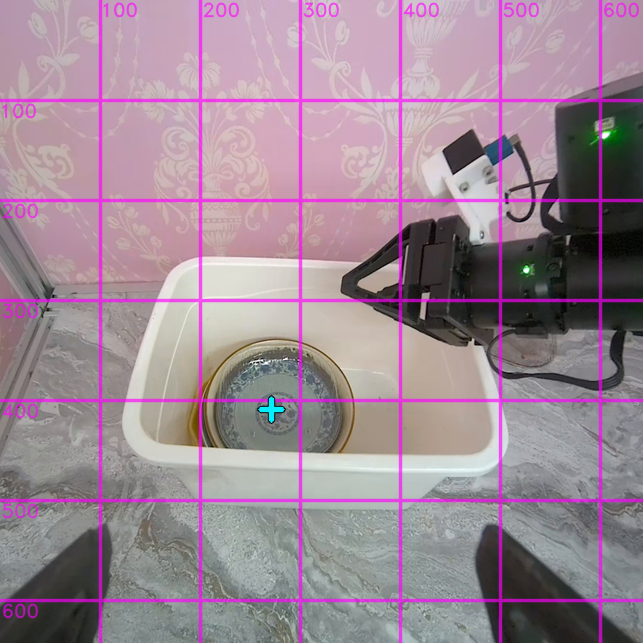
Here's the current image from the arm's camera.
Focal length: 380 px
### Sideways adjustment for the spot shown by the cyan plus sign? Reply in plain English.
Estimate: 0.9 inches left.

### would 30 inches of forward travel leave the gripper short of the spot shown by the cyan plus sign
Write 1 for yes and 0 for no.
0

